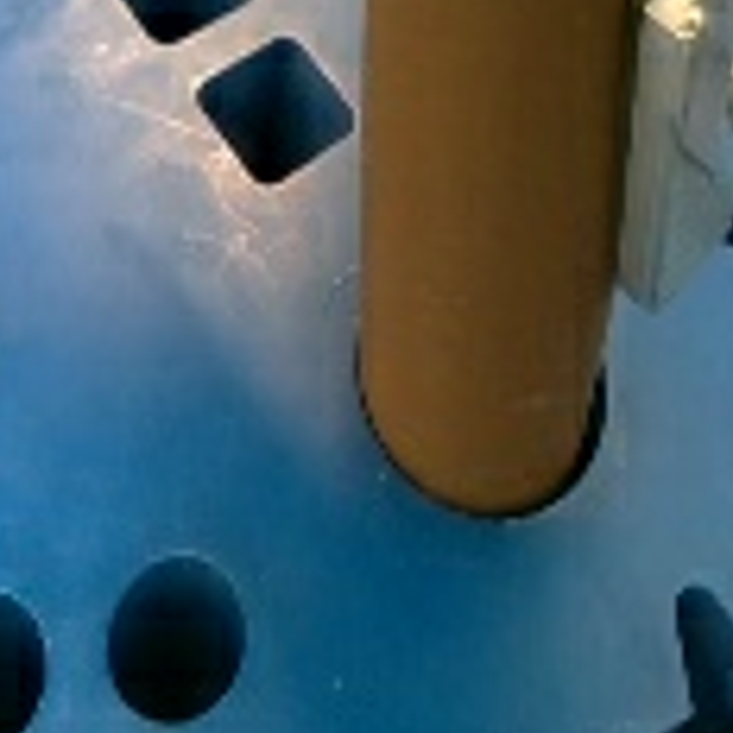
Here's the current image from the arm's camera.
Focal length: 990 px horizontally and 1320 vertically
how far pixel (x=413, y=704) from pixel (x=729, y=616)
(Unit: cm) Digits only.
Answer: 5.0
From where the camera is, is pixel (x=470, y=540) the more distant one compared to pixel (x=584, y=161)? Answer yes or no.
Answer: Yes
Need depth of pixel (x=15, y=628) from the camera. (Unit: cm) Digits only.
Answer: 14.7
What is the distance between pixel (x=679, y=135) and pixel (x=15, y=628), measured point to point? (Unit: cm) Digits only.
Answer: 10.4
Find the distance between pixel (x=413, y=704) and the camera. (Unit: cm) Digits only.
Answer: 13.6
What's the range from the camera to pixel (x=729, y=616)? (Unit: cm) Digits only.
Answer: 14.5
